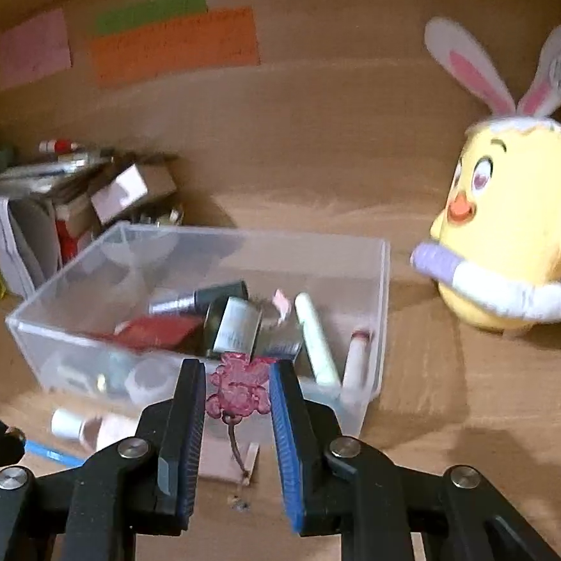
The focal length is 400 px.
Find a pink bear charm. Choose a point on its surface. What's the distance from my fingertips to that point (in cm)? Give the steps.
Where the fingertips would meet: at (235, 384), depth ≈ 12.9 cm
Pink bear charm: at (241, 377), depth ≈ 12.3 cm
Ahead = object depth - fingertip depth = 12.3 - 12.9 = -0.6 cm
Right of the fingertips ≈ 0.2 cm
Down from the fingertips ≈ -0.4 cm
Straight-line distance = √(ahead² + right² + down²) = √((-0.6)² + 0.2² + (-0.4)²) = 0.7 cm
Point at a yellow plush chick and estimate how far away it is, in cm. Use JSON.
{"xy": [515, 213], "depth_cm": 22.2}
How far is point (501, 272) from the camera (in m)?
0.23
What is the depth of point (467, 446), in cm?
20.8
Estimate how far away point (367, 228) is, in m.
0.42
